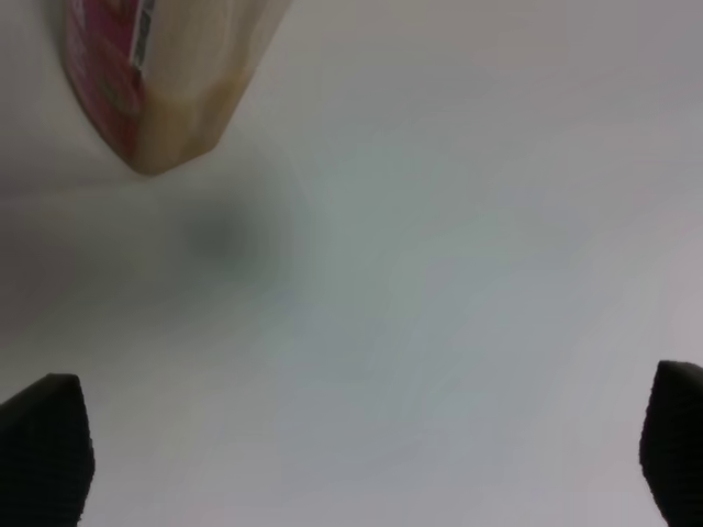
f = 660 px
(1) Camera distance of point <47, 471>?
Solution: 10.4 centimeters
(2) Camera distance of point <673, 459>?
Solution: 11.3 centimeters
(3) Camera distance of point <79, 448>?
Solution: 11.5 centimeters
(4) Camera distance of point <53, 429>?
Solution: 10.5 centimeters
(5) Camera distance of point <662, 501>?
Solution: 11.7 centimeters
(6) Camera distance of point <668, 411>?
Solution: 11.4 centimeters
